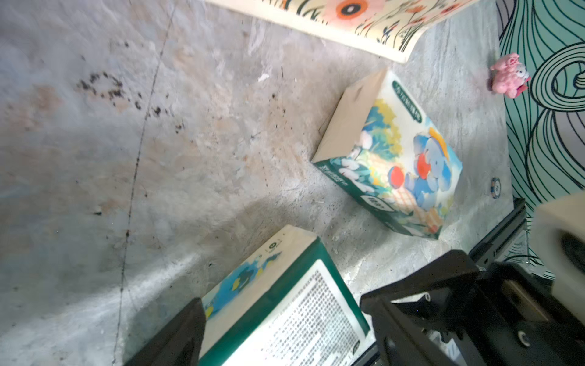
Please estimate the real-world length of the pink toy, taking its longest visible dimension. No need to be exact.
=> Approx. 72 mm
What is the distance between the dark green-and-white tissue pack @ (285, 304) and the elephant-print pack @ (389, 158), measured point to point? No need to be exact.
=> Approx. 131 mm
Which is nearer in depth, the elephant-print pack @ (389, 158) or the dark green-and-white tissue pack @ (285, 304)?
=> The dark green-and-white tissue pack
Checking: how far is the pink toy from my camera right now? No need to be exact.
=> Approx. 365 mm
